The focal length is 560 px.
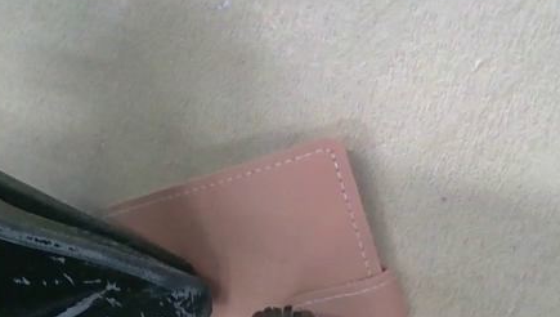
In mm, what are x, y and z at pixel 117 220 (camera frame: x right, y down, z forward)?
(-50, 20, 173)

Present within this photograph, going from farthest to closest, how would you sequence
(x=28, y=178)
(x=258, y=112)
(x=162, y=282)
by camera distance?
(x=28, y=178) > (x=258, y=112) > (x=162, y=282)

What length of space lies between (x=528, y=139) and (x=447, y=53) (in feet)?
0.105

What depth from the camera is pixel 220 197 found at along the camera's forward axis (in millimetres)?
163

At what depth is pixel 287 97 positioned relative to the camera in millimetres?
167

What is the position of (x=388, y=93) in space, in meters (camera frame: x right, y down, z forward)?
(0.031, -0.018, 0.159)

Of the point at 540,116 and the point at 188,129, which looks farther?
the point at 188,129

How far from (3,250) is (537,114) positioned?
0.442ft

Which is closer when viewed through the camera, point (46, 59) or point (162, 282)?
point (162, 282)

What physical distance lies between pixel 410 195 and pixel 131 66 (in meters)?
0.095

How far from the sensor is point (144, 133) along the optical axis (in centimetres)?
18.3

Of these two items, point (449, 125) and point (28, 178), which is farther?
point (28, 178)

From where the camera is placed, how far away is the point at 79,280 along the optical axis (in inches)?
5.19

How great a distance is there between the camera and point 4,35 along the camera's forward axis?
191 millimetres

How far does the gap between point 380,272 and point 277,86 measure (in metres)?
0.062

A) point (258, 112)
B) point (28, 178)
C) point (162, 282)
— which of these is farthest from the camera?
point (28, 178)

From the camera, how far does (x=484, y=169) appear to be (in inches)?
6.08

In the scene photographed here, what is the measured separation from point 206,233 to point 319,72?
58 millimetres

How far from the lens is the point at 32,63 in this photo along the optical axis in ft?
0.624

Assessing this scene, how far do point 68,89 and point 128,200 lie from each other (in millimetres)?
41

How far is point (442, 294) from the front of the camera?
0.163 m

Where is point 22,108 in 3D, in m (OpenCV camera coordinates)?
(-0.088, -0.017, 0.194)

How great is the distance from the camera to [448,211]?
15.9 cm
